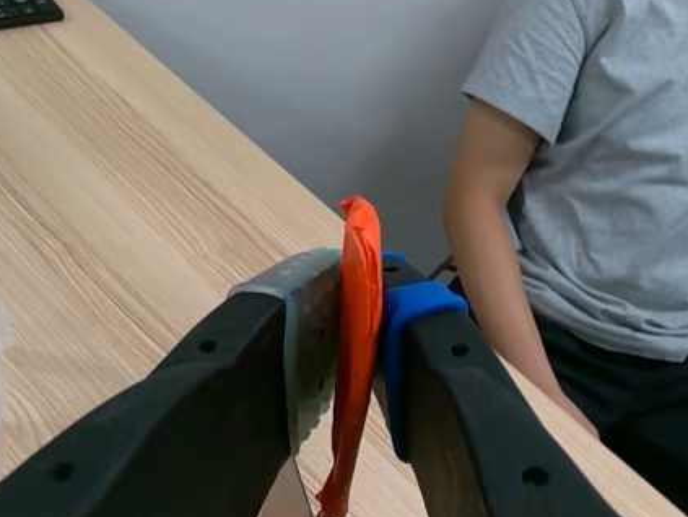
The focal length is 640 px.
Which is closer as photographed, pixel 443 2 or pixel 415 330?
pixel 415 330

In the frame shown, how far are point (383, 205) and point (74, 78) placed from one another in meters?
0.572

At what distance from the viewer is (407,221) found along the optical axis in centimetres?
114.8

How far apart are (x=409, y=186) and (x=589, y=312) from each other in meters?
0.420

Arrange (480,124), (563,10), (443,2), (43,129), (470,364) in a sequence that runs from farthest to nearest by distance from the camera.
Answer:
1. (443,2)
2. (480,124)
3. (563,10)
4. (43,129)
5. (470,364)

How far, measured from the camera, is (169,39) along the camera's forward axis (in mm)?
881

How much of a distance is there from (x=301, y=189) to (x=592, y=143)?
35.3cm

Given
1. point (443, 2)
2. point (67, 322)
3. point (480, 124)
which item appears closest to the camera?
point (67, 322)

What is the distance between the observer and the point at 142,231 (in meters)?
0.550

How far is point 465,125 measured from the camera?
76.9 centimetres

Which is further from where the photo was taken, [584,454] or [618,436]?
[618,436]

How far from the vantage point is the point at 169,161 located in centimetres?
61.4

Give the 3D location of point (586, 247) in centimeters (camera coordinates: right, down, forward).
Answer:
(30.2, -1.3, 76.7)

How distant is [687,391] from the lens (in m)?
0.760

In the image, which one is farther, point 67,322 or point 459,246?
point 459,246

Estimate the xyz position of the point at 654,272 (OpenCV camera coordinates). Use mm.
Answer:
(383, 17, 748)

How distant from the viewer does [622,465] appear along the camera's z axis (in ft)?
1.647

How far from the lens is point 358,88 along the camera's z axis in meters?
0.943

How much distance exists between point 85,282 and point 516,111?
1.556ft

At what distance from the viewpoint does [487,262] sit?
2.483ft

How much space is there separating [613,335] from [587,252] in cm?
10.8

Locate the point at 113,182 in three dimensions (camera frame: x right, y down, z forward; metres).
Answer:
(-0.200, -0.066, 0.580)

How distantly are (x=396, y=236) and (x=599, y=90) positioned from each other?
21.20 inches
